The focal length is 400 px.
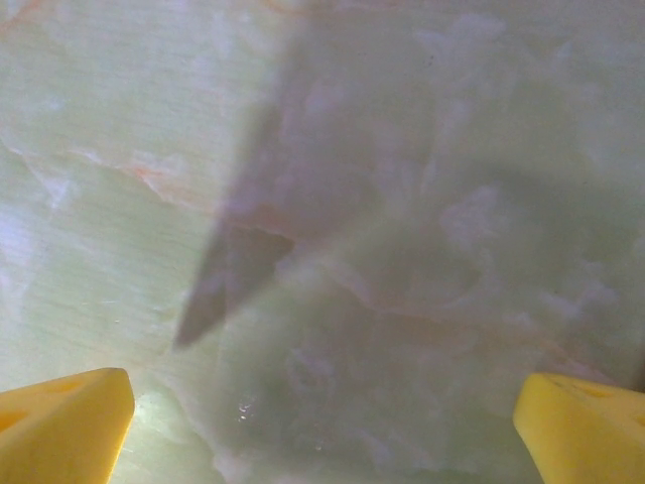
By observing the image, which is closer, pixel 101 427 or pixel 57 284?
pixel 101 427

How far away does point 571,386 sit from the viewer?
0.079 metres

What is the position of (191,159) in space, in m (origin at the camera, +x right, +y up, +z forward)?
(-0.032, 0.020, 0.096)

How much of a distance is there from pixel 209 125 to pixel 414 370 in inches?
3.02

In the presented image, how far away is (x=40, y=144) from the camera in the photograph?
10.0cm

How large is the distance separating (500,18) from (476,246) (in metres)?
0.051

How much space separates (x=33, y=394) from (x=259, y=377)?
0.151ft

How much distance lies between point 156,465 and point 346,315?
6.4 centimetres

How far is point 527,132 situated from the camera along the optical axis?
0.088 m

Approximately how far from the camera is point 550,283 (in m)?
0.090

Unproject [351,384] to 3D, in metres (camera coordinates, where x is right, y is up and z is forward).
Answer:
(0.007, -0.035, 0.096)

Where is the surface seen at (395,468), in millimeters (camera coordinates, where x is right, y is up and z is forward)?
(18, -55, 96)

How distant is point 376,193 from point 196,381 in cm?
6.5

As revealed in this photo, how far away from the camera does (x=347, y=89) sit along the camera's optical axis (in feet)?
0.301

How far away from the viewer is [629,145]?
0.283ft

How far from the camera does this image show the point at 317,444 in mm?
98

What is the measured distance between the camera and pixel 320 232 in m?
0.094

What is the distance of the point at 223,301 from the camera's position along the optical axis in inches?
3.85

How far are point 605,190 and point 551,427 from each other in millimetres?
52
